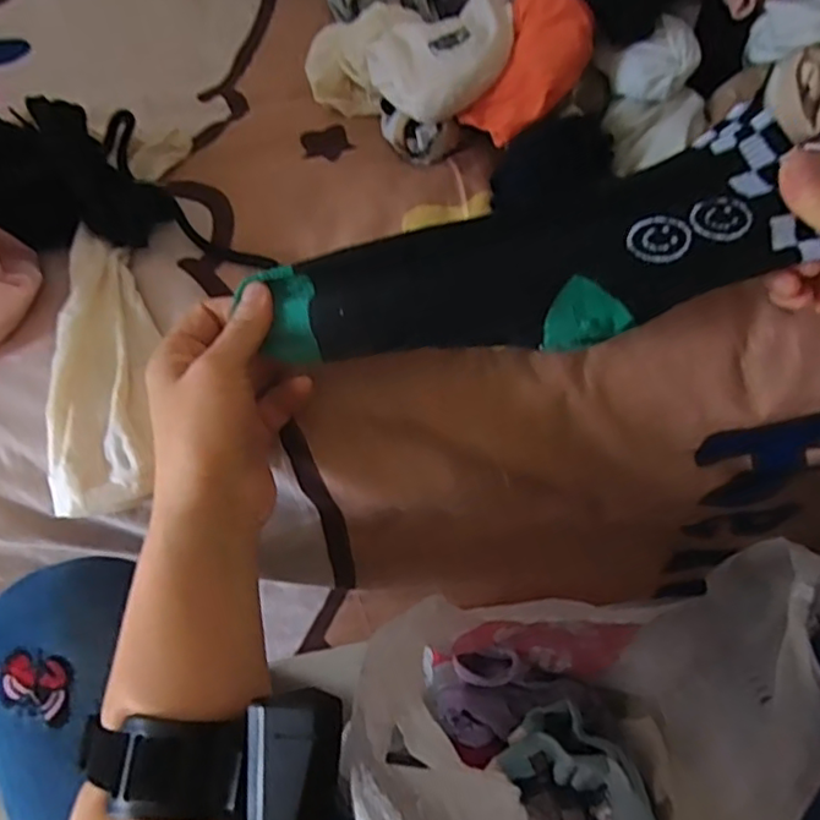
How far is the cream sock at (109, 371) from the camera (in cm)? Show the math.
Edge pixels: (83, 227), (70, 518)
Real span ≈ 16.2 cm
Span in the image = √((83 − 70)² + (518 − 227)²) = 291 px
Focal length ≈ 710 px
Depth = focal length × real span ÷ span in the image = 710 × 16.2 ÷ 291 = 39.5 cm
